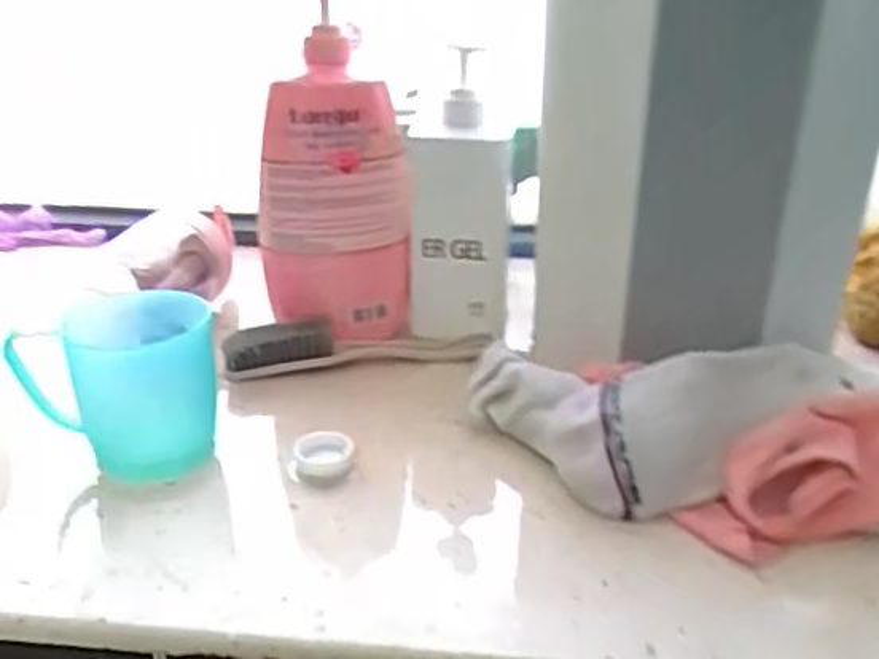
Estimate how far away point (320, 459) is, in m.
0.539
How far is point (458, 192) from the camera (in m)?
0.639
